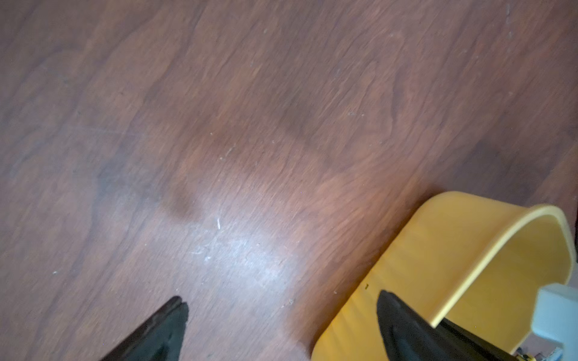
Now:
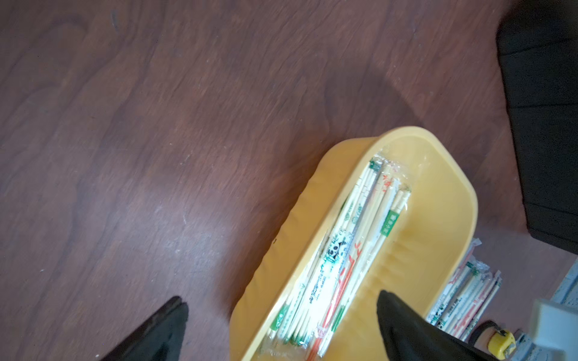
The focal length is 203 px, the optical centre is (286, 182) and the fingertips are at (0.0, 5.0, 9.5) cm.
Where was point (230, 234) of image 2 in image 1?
[266, 242]
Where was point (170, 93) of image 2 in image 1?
[216, 69]
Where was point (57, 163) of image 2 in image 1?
[77, 148]
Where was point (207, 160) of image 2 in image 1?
[252, 155]
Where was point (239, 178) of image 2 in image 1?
[284, 180]
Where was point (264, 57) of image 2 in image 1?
[332, 33]
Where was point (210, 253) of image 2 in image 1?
[243, 263]
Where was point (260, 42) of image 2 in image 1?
[330, 13]
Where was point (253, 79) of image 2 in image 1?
[316, 60]
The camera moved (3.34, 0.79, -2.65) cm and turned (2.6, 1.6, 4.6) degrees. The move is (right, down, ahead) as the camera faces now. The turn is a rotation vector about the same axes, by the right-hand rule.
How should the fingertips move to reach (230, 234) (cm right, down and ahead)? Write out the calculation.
Match in image 1: (266, 242)
Lens distortion: small
Corrected for the turn = (266, 242) rotated by (-2.6, -1.6, -4.6) degrees = (265, 254)
Shift in x = 265 - 230 = 35 px
Pixels from centre = 265 - 286 = -21 px
Depth = (focal length * move right - pixels from centre * move ahead) / shift = (203 * 3.34 - (-21) * (-2.65)) / 35 = (678.02 - 55.65) / 35 = 622.37 / 35 = 17.8 cm
Right of the camera: about -4.9 cm
Down from the camera: about 4.3 cm
From the fingertips = (right, down, depth) - fingertips = (-4.9, 4.3, 17.8) - (0.0, 5.0, 9.5) = (-4.9, -0.7, 8.3) cm
Would closing now pinch that exact spot? no
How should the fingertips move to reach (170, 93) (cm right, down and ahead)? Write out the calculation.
Match in image 1: (216, 69)
Lens distortion: small
Corrected for the turn = (216, 69) rotated by (-2.6, -1.6, -4.6) degrees = (203, 86)
Shift in x = 203 - 170 = 33 px
Pixels from centre = 203 - 286 = -83 px
Depth = (focal length * move right - pixels from centre * move ahead) / shift = (203 * 3.34 - (-83) * (-2.65)) / 33 = (678.02 - 219.95) / 33 = 458.07 / 33 = 13.9 cm
Right of the camera: about -8.0 cm
Down from the camera: about -5.7 cm
From the fingertips = (right, down, depth) - fingertips = (-8.0, -5.7, 13.9) - (0.0, 5.0, 9.5) = (-8.0, -10.7, 4.4) cm
Would closing now pinch that exact spot? no
